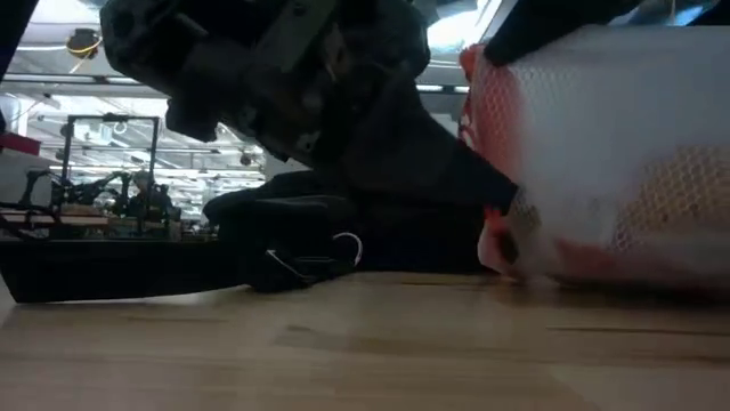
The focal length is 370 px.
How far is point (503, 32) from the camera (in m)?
0.176
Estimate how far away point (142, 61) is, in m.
0.243
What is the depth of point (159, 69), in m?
0.244
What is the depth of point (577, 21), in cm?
16.2
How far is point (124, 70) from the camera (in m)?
0.247
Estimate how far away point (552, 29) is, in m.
0.167
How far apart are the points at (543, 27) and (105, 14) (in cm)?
27.5
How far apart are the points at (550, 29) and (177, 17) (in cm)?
22.5
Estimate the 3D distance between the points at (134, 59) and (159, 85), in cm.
2.0
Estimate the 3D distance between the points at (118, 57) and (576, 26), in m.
0.272
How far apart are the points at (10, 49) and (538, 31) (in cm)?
47.9
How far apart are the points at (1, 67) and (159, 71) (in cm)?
26.1
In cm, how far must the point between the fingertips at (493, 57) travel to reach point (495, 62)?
0.5
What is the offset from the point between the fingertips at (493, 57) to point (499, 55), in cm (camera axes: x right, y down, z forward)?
0.1, 0.1, -0.5
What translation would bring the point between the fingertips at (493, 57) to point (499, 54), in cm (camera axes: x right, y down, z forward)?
0.1, 0.0, -0.5
